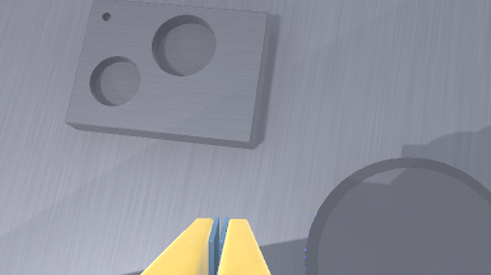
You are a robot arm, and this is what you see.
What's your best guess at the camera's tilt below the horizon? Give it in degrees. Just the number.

75

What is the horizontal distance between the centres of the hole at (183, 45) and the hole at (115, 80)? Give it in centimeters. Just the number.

4.0

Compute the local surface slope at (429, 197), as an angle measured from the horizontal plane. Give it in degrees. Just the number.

0

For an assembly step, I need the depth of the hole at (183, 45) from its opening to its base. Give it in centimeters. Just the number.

1.2

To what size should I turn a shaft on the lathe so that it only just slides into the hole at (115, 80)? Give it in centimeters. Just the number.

2.8

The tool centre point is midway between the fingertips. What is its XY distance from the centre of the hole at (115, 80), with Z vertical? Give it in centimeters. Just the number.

12.7

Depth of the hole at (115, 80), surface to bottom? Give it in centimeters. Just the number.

0.9

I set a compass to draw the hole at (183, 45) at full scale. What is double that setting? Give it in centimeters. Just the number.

3.4

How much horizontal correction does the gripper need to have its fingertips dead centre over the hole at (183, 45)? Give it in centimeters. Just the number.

12.3

